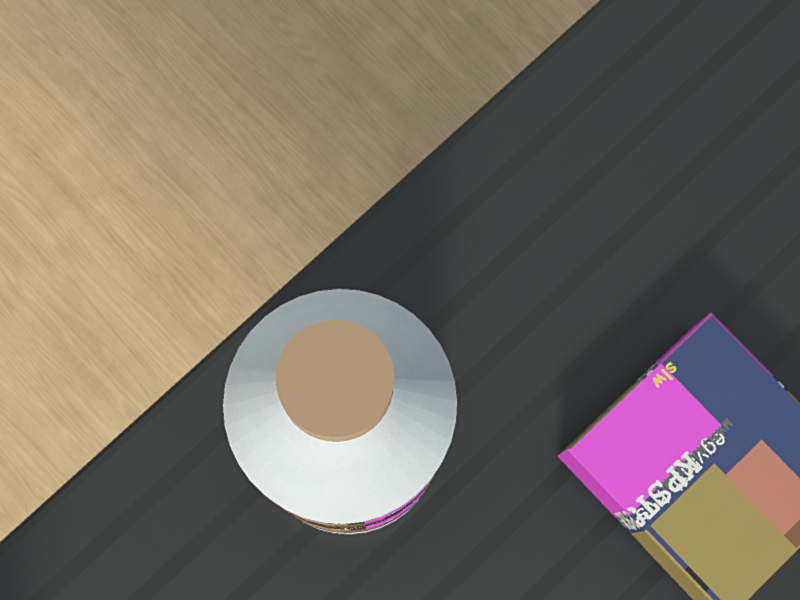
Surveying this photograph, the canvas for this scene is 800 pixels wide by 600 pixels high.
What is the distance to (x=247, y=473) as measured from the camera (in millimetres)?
385

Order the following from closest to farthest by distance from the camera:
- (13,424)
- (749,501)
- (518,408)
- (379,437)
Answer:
(379,437) < (749,501) < (518,408) < (13,424)

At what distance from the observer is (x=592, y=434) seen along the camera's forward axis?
1.579 feet

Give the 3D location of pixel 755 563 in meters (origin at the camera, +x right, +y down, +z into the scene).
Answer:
(0.125, 0.093, 0.473)

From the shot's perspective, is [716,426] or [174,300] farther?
[174,300]

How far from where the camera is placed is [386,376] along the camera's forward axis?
34.0 centimetres

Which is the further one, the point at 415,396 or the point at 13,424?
the point at 13,424

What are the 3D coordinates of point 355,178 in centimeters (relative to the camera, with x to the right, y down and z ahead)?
(-4.9, -13.5, 149.1)

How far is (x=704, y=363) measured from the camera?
487mm

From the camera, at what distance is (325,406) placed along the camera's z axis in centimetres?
33.9

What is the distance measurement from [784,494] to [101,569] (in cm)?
25.0

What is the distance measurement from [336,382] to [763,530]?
207mm

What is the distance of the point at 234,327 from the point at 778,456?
102.4cm

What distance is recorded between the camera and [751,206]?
1.733 ft

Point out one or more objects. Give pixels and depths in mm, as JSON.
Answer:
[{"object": "bottle", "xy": [340, 409], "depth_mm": 338}]

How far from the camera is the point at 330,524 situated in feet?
1.343

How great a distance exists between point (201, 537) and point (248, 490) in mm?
24

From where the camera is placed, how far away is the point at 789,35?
543mm
